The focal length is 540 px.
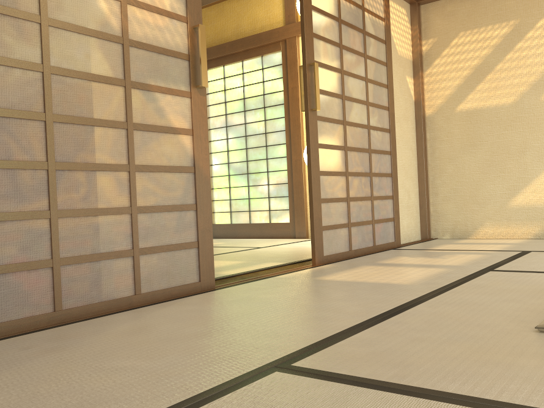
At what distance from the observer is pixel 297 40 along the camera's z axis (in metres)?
5.95

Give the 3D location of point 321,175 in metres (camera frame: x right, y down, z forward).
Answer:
(0.32, -0.19, 3.54)

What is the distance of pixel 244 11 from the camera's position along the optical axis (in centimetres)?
642

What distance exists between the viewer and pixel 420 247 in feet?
14.0

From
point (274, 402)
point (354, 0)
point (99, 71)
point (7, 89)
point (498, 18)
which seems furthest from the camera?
point (498, 18)

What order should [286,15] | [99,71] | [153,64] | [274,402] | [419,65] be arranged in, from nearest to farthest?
[274,402] < [99,71] < [153,64] < [419,65] < [286,15]

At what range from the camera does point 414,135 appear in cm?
509

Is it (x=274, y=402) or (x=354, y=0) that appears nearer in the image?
(x=274, y=402)

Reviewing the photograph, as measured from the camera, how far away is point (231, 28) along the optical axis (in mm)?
6546

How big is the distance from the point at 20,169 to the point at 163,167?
2.19ft

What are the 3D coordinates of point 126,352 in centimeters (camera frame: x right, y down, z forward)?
(-42, 43, 155)

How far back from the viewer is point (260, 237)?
6373 mm

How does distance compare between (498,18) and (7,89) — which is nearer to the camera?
(7,89)

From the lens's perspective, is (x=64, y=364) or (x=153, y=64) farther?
(x=153, y=64)

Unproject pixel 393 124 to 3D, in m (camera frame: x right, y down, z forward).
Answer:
(1.00, -0.65, 4.46)

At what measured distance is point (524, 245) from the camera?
4066 millimetres

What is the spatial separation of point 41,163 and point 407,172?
3610 millimetres

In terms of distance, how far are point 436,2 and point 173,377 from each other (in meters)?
4.76

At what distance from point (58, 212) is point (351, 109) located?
95.8 inches

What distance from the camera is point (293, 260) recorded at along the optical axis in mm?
3774

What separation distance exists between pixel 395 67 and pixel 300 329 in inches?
142

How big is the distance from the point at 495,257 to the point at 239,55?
4.14m

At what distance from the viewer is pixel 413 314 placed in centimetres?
187
